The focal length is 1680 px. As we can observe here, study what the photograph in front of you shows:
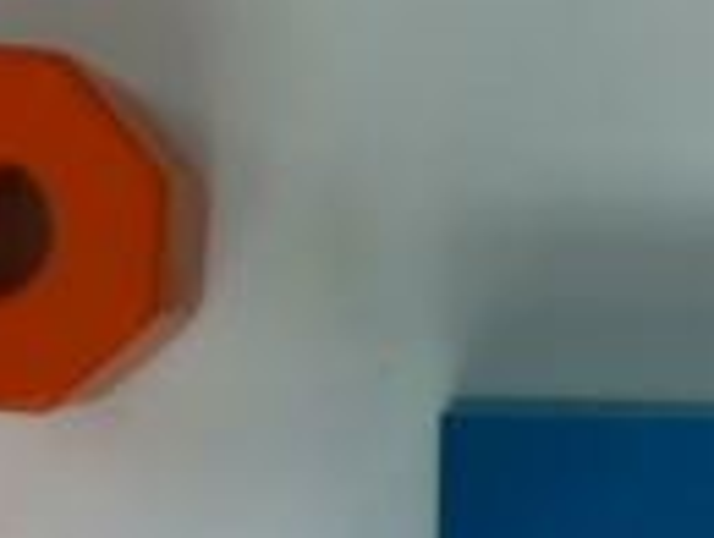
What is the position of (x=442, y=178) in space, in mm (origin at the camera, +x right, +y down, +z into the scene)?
(11, -11, 210)

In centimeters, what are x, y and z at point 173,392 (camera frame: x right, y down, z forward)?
(-2.3, 1.5, 21.1)

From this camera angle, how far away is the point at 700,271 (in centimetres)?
20.7

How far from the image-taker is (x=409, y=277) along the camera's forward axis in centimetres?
21.0

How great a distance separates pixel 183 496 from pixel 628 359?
58 millimetres

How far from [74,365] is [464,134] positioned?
0.058m

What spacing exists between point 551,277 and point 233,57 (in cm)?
4.8

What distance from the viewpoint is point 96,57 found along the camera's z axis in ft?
0.700

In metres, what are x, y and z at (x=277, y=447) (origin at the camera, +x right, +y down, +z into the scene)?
(-0.010, 0.022, 0.210)

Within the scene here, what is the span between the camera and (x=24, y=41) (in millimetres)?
214

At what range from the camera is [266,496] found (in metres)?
0.210

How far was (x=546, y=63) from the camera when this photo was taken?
0.209m

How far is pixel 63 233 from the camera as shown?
184 mm

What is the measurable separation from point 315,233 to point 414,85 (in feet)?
0.073

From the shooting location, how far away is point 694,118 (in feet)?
0.680

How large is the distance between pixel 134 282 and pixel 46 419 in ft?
0.122

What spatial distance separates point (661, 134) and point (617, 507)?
5.3 centimetres

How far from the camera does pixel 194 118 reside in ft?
0.697
